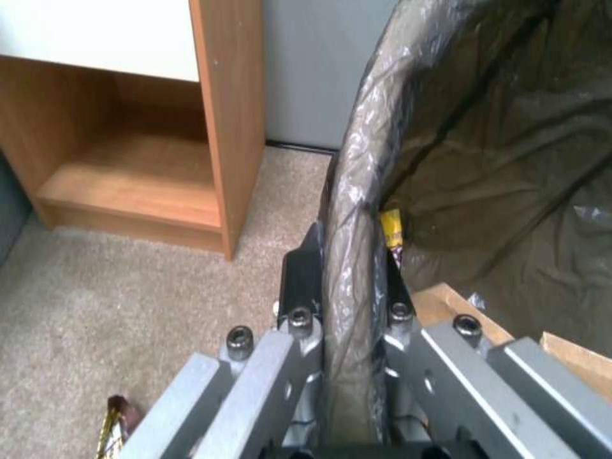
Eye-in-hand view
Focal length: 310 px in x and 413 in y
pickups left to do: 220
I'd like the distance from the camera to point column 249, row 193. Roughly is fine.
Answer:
712 millimeters
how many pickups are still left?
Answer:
220 pickups
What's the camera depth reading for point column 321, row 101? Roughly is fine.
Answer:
749 millimeters
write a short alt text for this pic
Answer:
a metal gripper pinches dark plastic above a beige carpet, near a wooden cabinet.
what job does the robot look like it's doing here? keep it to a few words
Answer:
handling a trash bag, maybe picking up litter
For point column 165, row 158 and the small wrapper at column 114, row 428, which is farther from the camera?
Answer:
point column 165, row 158
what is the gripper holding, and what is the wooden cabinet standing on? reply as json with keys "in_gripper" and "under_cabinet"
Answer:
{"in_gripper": "edge of a dark plastic bag", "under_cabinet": "carpet"}
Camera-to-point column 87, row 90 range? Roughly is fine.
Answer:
711 millimeters
